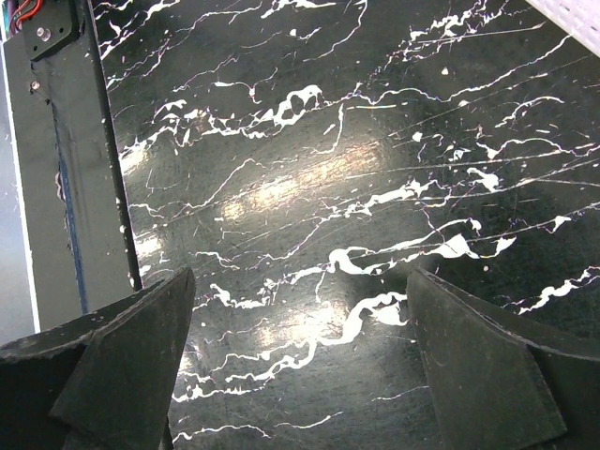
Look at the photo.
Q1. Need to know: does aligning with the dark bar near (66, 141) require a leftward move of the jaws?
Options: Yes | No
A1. Yes

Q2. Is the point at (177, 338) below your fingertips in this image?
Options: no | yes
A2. yes

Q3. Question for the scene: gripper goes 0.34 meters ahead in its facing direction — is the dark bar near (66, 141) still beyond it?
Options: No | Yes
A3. No

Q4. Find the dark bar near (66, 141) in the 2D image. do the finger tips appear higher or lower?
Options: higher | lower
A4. lower

